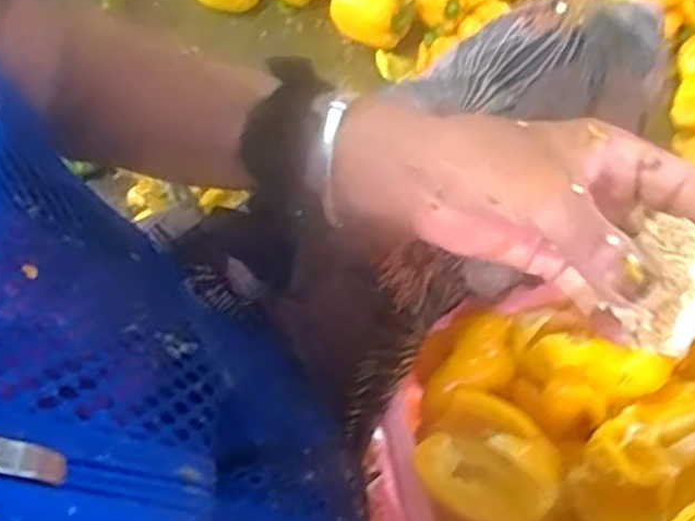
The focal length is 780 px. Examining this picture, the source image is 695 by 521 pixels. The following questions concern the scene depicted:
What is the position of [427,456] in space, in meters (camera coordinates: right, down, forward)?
(0.047, 0.117, 0.462)

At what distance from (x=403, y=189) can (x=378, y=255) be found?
0.115m

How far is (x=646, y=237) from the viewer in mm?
298

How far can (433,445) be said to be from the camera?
0.464 m

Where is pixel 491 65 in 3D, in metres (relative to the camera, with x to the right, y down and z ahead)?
(0.080, -0.108, 0.437)

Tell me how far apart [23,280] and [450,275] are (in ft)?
0.921

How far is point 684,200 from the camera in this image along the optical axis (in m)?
0.328

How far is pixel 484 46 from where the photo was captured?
44.4cm

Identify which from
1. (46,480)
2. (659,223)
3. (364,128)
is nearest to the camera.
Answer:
(46,480)

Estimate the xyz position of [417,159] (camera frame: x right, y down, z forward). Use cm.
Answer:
(2.9, -4.2, 32.6)

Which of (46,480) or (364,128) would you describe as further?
(364,128)

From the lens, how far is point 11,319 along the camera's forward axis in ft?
0.679

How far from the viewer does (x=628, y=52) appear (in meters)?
0.425

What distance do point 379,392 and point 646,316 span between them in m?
0.201

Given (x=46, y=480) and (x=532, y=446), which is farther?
(x=532, y=446)

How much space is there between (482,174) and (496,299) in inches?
7.50

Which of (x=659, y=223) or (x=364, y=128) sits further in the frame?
(x=364, y=128)

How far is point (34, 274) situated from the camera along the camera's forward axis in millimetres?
223

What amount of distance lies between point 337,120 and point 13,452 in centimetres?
21.0

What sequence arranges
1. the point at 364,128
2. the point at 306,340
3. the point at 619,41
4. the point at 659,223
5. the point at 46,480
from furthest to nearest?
1. the point at 306,340
2. the point at 619,41
3. the point at 364,128
4. the point at 659,223
5. the point at 46,480

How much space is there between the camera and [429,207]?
33.4 centimetres

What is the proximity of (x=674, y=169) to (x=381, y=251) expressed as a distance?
6.82 inches

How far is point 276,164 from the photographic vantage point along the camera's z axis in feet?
1.210
